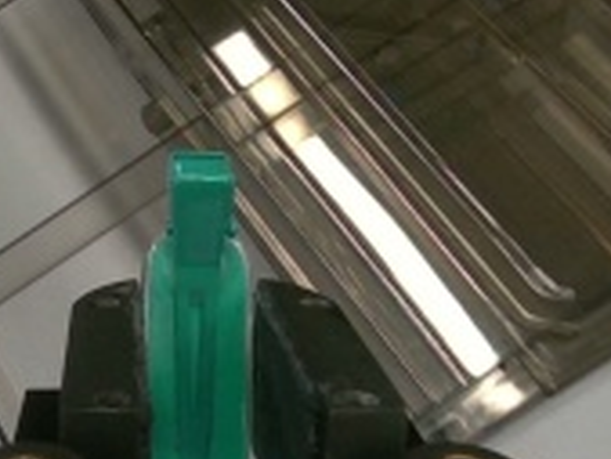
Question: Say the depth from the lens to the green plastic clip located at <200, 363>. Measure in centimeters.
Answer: 9.4

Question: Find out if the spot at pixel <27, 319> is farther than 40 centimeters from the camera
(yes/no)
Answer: No

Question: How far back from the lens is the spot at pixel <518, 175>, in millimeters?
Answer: 253

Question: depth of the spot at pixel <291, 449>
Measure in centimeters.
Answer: 8.5

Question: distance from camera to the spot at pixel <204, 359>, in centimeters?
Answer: 9.4

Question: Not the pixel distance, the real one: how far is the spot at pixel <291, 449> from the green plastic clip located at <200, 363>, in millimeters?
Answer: 16

